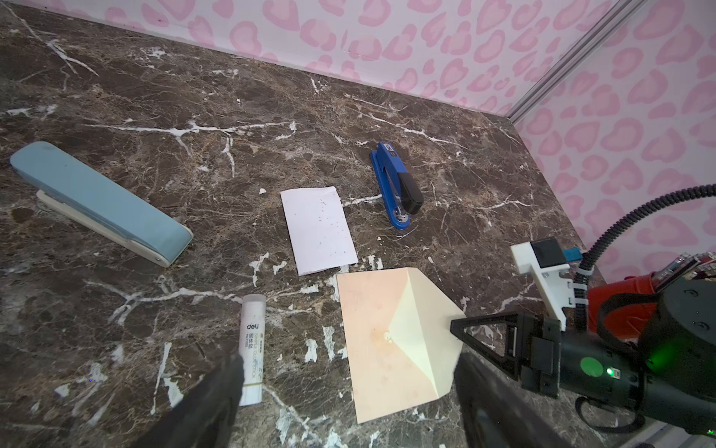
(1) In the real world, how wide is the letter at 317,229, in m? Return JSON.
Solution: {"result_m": 0.085}
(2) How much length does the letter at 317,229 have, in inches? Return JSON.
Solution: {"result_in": 4.8}
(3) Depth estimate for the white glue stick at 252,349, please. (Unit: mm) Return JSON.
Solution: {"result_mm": 253}
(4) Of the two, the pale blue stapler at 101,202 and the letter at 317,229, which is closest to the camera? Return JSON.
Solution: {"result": "pale blue stapler"}
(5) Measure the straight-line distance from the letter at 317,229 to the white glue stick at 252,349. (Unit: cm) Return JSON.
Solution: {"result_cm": 16.2}
